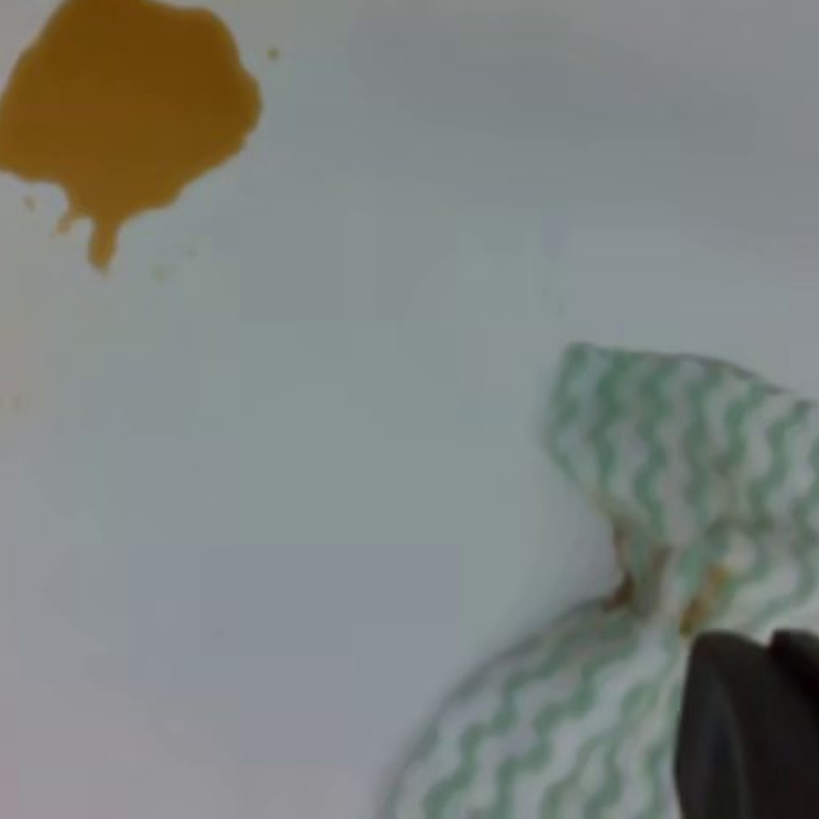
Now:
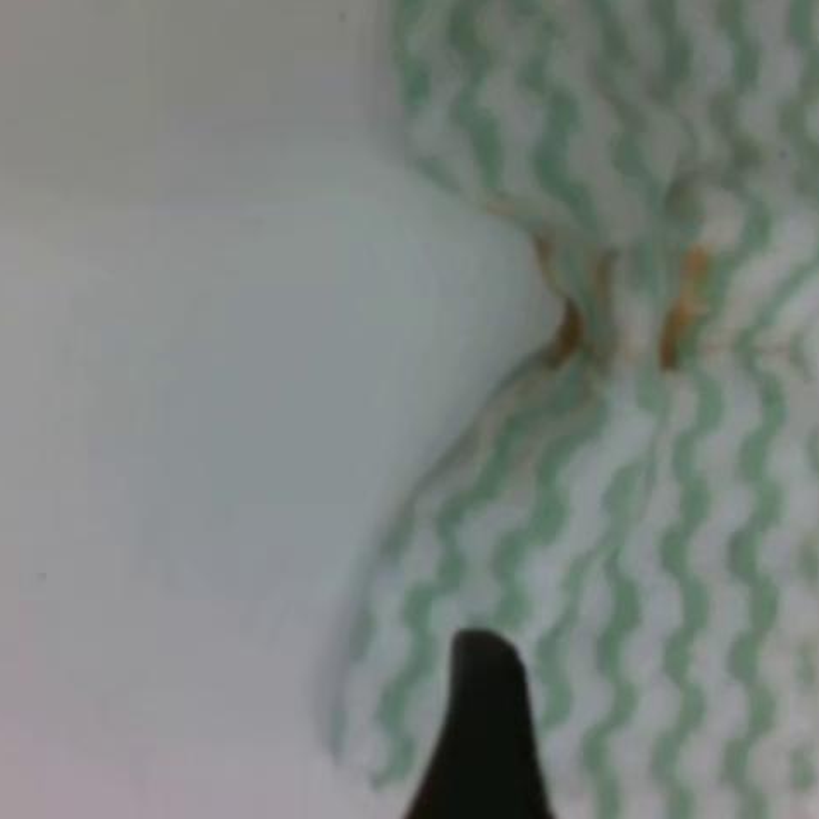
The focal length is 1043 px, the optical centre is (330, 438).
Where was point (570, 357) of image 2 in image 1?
[620, 607]
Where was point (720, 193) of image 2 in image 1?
[742, 537]
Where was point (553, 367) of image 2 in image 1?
[606, 611]
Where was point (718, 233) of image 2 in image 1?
[736, 561]
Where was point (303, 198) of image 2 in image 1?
[479, 452]
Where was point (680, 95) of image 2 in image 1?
[732, 472]
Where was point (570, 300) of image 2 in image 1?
[629, 572]
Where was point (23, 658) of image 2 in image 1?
[197, 680]
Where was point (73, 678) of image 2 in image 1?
[224, 706]
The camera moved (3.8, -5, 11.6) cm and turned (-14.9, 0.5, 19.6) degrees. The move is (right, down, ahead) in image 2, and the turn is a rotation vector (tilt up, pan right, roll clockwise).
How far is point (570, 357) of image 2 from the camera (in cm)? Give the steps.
In image 1: (620, 607)
Lens distortion: small
Without the rotation = (620, 607) rotated by (14.9, -0.5, -19.6) degrees = (605, 233)
Shift in y = 233 - 357 = -124 px
Pixels from centre = 233 - 438 = -205 px
Depth = (focal length * move down - pixels from centre * move ahead) / shift = (1043 * (-5) - (-205) * 11.6) / (-124) = (-5215 - (-2378)) / (-124) = -2837 / (-124) = 22.9 cm
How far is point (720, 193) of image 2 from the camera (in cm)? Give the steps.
In image 1: (742, 537)
Lens distortion: small
Without the rotation = (742, 537) rotated by (14.9, -0.5, -19.6) degrees = (705, 122)
Shift in y = 122 - 193 = -71 px
Pixels from centre = 122 - 438 = -316 px
Depth = (focal length * move down - pixels from centre * move ahead) / shift = (1043 * (-5) - (-316) * 11.6) / (-71) = (-5215 - (-3665.6)) / (-71) = -1549.4 / (-71) = 21.8 cm
